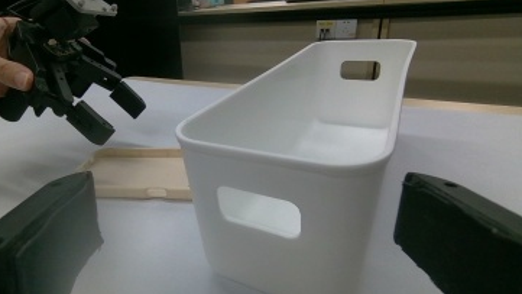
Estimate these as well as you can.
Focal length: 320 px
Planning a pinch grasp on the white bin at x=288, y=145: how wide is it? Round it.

9 centimetres

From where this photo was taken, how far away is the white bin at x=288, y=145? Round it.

32 centimetres

